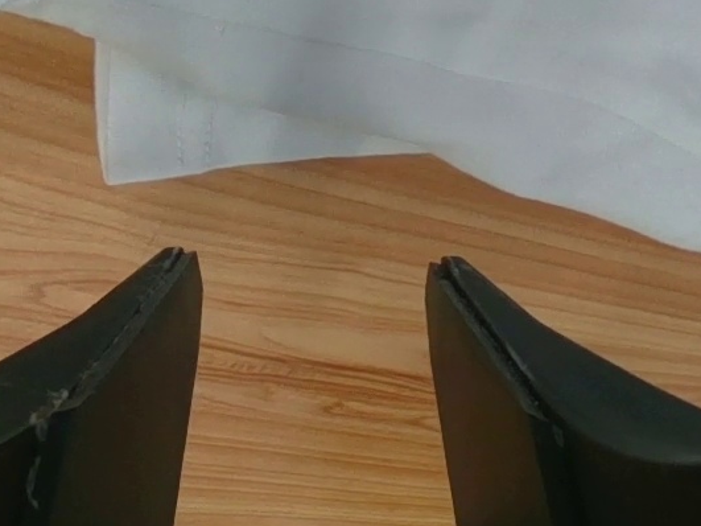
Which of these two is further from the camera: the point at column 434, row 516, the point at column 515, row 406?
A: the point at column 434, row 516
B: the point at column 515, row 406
A
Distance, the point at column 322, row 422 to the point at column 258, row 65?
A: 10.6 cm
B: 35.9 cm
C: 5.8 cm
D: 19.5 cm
A
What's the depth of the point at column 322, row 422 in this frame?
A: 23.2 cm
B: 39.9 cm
A
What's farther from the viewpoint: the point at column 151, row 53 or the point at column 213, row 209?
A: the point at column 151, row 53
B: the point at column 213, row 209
B
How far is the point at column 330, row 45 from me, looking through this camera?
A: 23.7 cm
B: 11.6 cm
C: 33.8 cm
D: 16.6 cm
D
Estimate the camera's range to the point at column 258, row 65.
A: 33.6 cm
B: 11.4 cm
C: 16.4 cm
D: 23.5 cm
C
